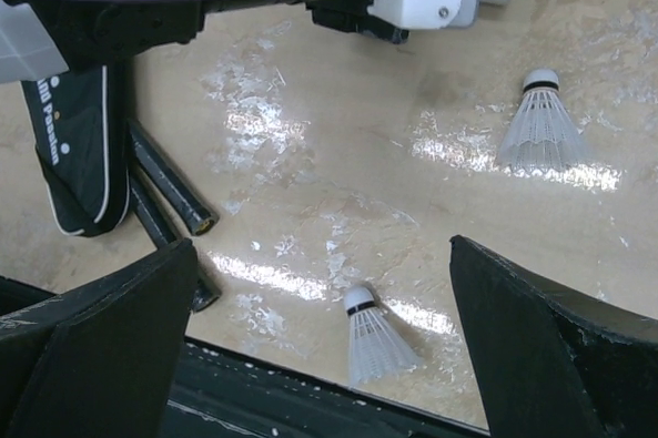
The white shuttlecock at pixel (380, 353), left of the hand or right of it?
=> Confirmed: right.
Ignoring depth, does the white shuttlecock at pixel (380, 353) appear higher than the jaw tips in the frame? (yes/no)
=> No.
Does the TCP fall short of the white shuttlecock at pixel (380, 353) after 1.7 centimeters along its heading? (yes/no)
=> yes
